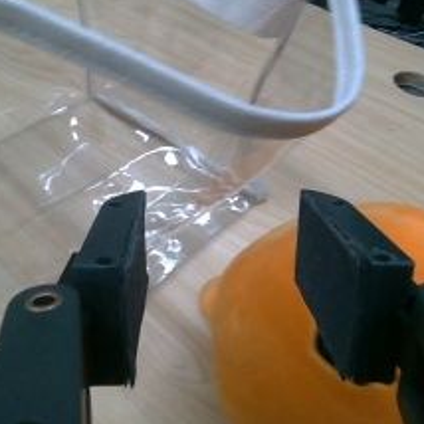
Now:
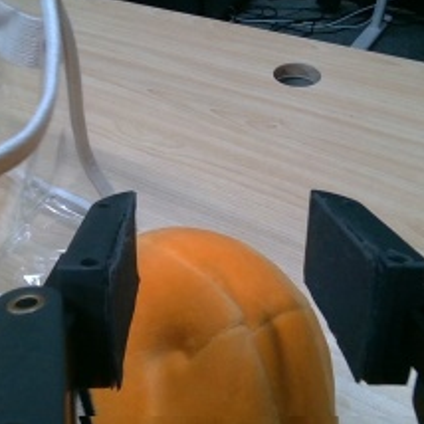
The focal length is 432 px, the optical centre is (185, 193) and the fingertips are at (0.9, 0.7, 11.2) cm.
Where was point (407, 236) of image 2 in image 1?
out of view
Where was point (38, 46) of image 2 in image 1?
[273, 17]
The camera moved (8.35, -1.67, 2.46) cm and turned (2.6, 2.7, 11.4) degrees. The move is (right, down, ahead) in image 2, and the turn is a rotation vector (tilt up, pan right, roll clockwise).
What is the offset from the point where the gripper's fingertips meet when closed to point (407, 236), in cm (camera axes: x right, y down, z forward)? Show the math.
In image 1: out of view, so can't triangulate
Depth by eye ≈ 29.8 cm
Right of the camera = (x − centre x) × depth / focal length = (407 − 185) × 29.8 / 432 = 15.3 cm
Down from the camera = (y − centre y) × depth / focal length = (236 − 193) × 29.8 / 432 = 3.0 cm
From the fingertips = (right, down, depth) − fingertips = (15.3, 3.0, 29.8) − (0.9, 0.7, 11.2) = (14.4, 2.3, 18.6) cm
Between the fingers? no
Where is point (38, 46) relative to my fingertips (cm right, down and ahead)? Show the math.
In image 1: (273, 17)
Lens distortion: small
With the camera's turn undone = (273, 17) rotated by (-2.6, -2.7, -11.4) degrees = (217, 29)
Shift in x = 217 − 38 = 179 px
Pixels from centre = 217 − 185 = 32 px
Depth = (focal length × move right − pixels from centre × move ahead) / shift = (432 × 8.35 − 32 × 2.46) / 179 = (3607.2 − 78.72) / 179 = 3528.48 / 179 = 19.7 cm
Right of the camera = (x − centre x) × depth / focal length = (38 − 185) × 19.7 / 432 = -6.7 cm
Down from the camera = (y − centre y) × depth / focal length = (46 − 193) × 19.7 / 432 = -6.7 cm
From the fingertips = (right, down, depth) − fingertips = (-6.7, -6.7, 19.7) − (0.9, 0.7, 11.2) = (-7.6, -7.4, 8.5) cm
Between the fingers? no
